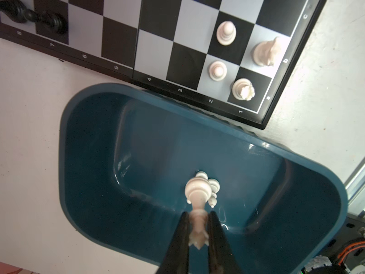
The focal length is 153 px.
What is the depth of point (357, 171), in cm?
18.3
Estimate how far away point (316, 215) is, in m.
0.145
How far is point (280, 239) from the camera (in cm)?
18.0
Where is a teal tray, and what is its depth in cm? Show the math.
Pixel: (67, 142)
Edge pixels: (59, 143), (325, 244)
Span in the image = √((325 - 59)² + (244 - 143)²) = 285 px
Actual span ≈ 24.5 cm
Depth = focal length · actual span / span in the image = 153 · 24.5 / 285 = 13.2 cm
